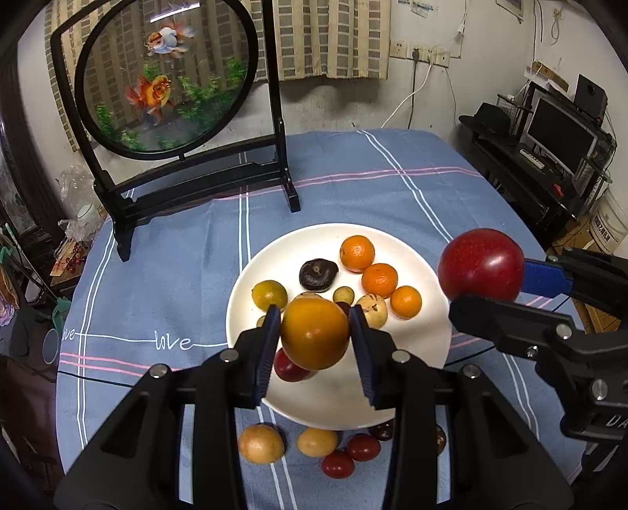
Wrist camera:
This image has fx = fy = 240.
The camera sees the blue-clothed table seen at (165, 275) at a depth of 32 centimeters.
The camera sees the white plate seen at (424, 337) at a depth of 24 centimeters.
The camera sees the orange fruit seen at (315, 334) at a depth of 10 centimeters.
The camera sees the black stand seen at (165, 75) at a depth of 23 centimeters.
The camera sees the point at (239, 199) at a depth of 43 centimeters.
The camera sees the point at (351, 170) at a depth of 45 centimeters.
